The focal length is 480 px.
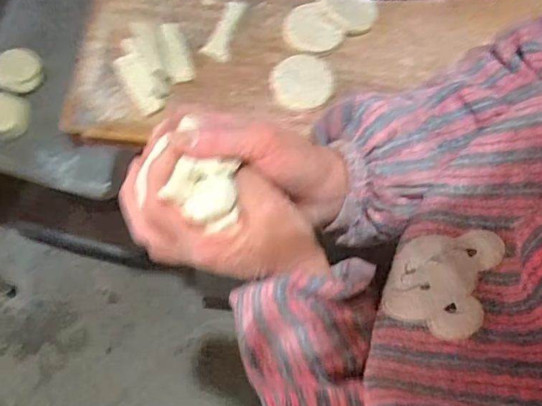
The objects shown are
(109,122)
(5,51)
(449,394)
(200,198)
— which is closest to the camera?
(449,394)

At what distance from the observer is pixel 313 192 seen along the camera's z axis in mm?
316

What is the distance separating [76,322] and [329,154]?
1.24m

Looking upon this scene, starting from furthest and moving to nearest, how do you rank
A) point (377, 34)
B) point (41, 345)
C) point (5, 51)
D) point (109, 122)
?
point (41, 345)
point (5, 51)
point (377, 34)
point (109, 122)

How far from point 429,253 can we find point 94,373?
1235 mm

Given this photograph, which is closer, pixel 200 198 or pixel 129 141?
pixel 200 198

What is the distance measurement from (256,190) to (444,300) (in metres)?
0.12

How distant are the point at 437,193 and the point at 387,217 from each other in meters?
0.04

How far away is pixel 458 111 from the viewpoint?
0.35 metres

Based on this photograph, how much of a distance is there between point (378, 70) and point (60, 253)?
1132 mm

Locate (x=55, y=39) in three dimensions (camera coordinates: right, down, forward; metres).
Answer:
(-0.467, -0.348, 1.064)

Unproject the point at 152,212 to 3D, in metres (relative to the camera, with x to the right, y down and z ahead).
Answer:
(-0.077, 0.007, 0.307)

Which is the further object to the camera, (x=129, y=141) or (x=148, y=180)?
(x=129, y=141)

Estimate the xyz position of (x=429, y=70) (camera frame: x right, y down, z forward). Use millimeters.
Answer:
(199, -164, 661)

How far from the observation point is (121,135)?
590 mm

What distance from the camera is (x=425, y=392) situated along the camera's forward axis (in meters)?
0.24

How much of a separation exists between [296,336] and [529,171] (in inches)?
6.43

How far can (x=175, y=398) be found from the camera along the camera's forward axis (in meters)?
1.28

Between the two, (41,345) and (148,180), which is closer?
(148,180)

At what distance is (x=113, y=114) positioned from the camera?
59.3cm

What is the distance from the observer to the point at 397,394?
244 millimetres

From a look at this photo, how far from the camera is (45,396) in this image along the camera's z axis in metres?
1.24

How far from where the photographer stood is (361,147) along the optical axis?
324 mm
